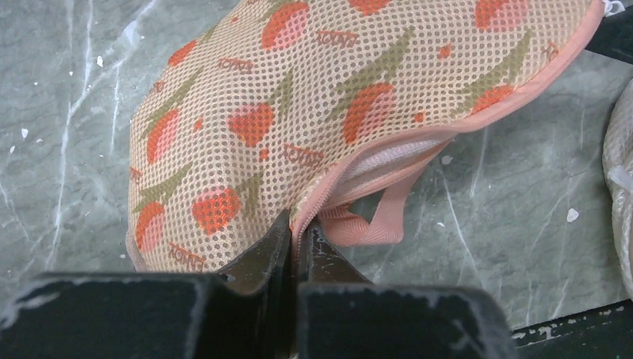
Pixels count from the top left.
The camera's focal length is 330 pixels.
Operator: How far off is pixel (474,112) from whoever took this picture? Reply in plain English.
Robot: The camera is 14.8 centimetres from pixel (474,112).
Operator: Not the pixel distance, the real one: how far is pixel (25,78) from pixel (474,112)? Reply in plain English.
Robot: Approximately 27.1 centimetres.
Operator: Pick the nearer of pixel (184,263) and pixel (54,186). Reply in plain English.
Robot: Looks like pixel (184,263).
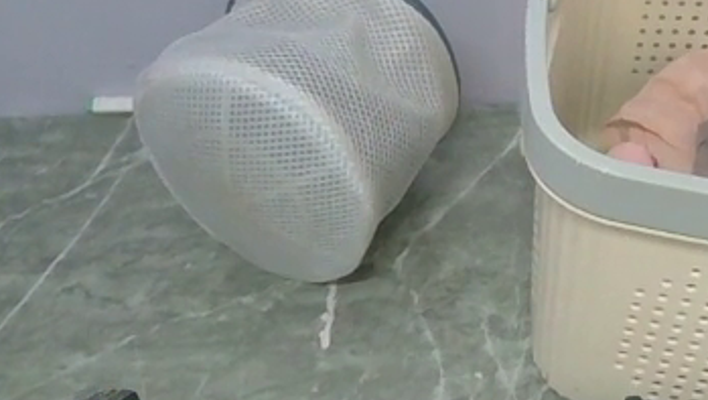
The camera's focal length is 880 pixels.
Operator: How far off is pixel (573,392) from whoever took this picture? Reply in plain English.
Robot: The camera is 46.7 centimetres from pixel (573,392).
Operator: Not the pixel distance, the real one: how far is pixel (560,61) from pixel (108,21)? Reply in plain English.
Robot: Approximately 33.1 centimetres.
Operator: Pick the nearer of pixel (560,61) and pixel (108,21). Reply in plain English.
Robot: Looks like pixel (560,61).
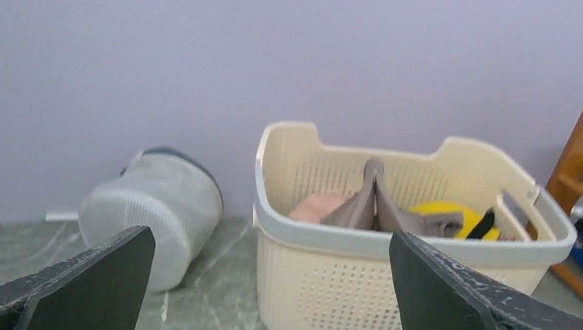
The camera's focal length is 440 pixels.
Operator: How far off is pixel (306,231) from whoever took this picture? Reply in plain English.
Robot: The camera is 44.5 centimetres from pixel (306,231).
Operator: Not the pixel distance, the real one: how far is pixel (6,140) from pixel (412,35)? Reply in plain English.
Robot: Approximately 63.3 centimetres.
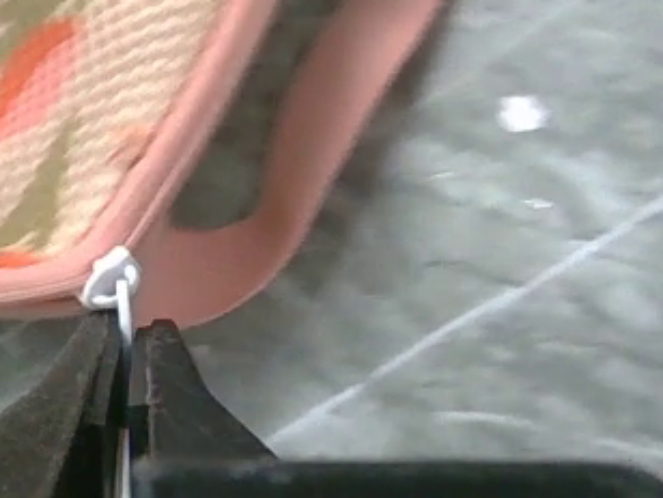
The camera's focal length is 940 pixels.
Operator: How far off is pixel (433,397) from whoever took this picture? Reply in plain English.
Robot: The camera is 18.2 centimetres from pixel (433,397).
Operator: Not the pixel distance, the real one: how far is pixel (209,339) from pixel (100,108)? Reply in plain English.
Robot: Approximately 6.8 centimetres.
